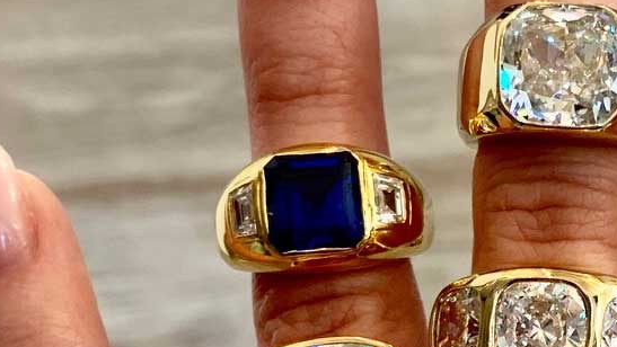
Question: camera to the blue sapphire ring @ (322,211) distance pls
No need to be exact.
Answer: 7 inches.

